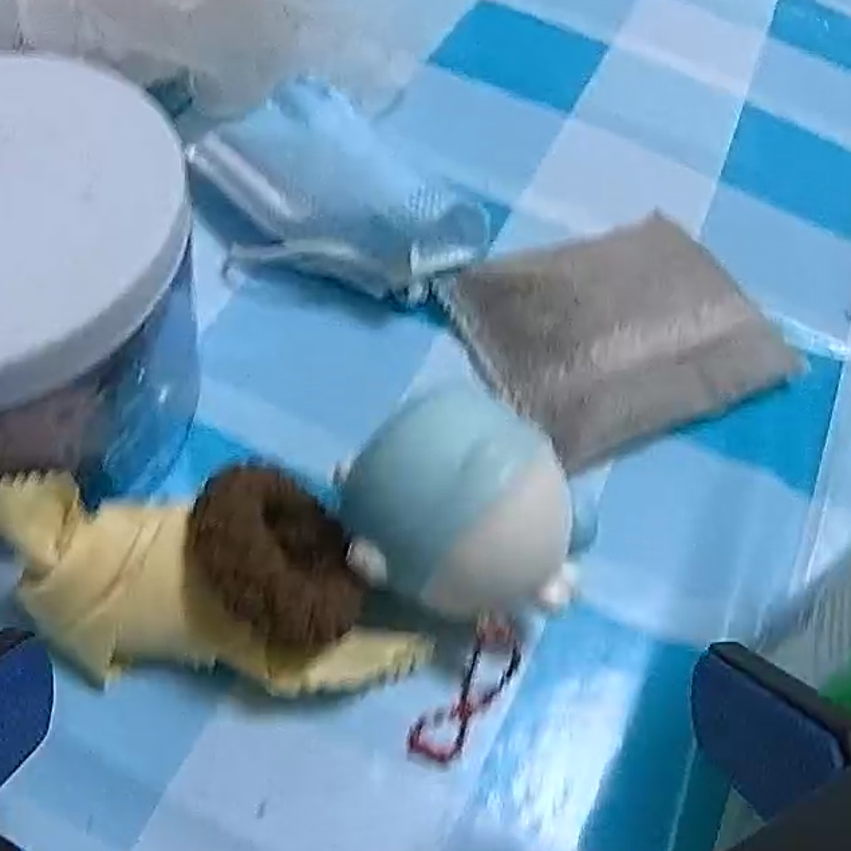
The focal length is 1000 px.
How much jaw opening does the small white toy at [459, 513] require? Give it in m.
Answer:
Around 0.055 metres, I'd say.
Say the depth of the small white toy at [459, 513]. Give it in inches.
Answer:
The small white toy at [459, 513] sits about 7.6 inches away.
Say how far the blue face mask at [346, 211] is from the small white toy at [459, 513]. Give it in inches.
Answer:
The distance is about 3.9 inches.
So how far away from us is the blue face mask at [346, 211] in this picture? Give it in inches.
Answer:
10.1 inches, roughly.
